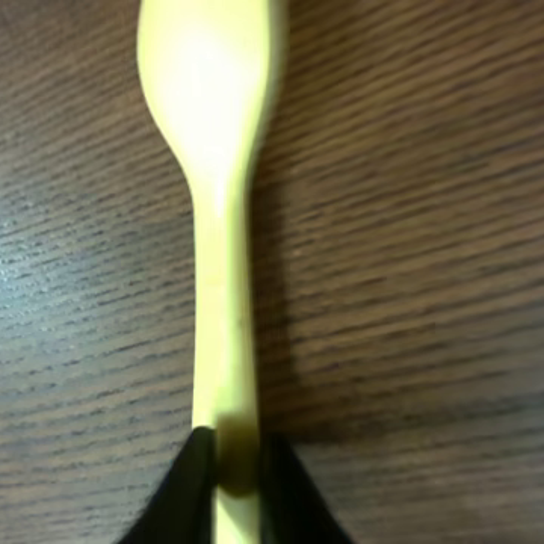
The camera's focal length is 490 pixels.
Along the approach axis, how far is the yellow spoon at column 210, row 180 ahead of the jaws (inches)? A rough figure will do. Tell me briefly.
Answer: About 1 inch, forward only.
What move in the plane normal to the approach direction makes the tool tip face the yellow spoon at column 210, row 180 head-on (inches)? A rough figure will do. Tell me briefly.
Answer: Approximately 0 inches left and 2 inches up.
